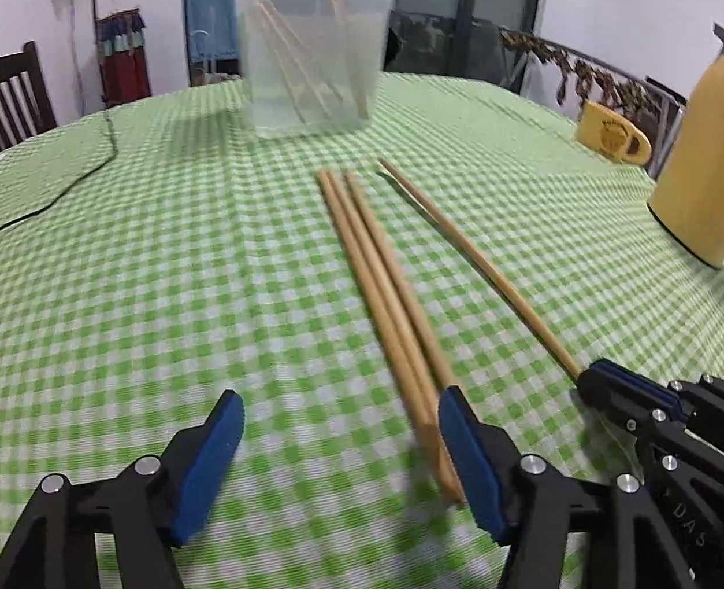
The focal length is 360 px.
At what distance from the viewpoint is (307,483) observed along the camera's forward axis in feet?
0.363

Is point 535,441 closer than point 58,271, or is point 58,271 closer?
point 535,441

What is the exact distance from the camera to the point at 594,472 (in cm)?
11.7

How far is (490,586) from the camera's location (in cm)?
8.6

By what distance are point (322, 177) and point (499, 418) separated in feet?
0.666

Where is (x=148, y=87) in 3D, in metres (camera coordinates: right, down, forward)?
(-0.956, -0.962, 1.205)

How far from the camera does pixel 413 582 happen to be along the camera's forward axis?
88mm

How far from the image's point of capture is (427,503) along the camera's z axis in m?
0.109

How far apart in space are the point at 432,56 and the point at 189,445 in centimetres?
254.7

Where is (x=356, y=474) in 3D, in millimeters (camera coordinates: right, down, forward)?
(-1, 64, 115)

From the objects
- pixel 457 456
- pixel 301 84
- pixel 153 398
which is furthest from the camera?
pixel 301 84

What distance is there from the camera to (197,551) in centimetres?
8.7

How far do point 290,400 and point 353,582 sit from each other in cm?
7.4

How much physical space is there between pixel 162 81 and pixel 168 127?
1.527 metres

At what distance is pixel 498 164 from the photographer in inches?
12.81

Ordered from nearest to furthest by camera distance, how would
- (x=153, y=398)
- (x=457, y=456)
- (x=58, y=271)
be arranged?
1. (x=457, y=456)
2. (x=153, y=398)
3. (x=58, y=271)

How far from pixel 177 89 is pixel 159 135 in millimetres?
1585

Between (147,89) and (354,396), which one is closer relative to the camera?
(354,396)

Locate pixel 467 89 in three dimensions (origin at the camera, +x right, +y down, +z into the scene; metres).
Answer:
(0.211, -0.398, 0.590)

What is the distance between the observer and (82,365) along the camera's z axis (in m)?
0.128

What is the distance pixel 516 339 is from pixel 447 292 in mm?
44

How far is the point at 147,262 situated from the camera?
0.594 ft

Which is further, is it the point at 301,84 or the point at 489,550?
the point at 301,84
